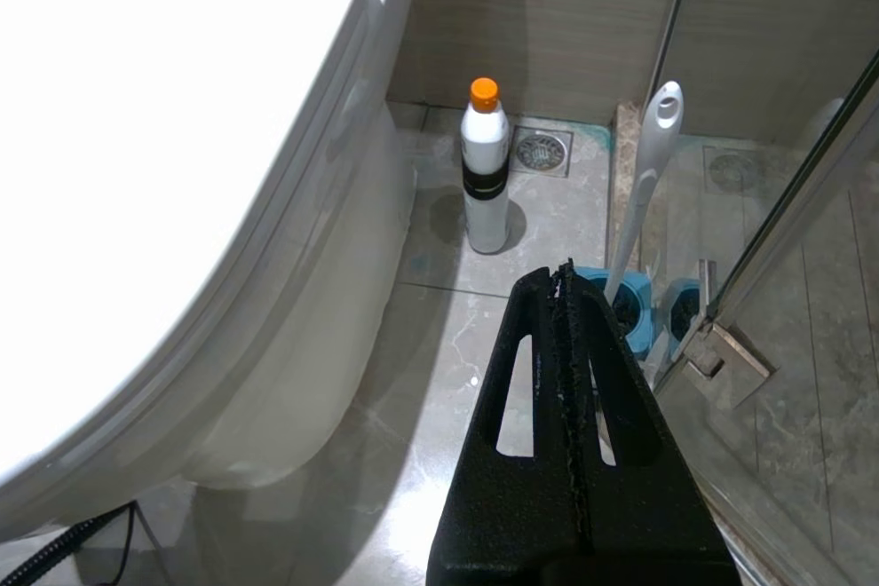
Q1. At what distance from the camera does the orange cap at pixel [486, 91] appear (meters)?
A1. Its depth is about 0.629 meters.

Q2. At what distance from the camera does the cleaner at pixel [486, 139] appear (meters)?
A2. Its depth is about 0.654 meters.

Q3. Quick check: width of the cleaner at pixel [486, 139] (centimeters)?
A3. Best guess: 5.4 centimeters.

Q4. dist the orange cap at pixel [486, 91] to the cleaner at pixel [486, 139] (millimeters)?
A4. They're about 52 millimeters apart.

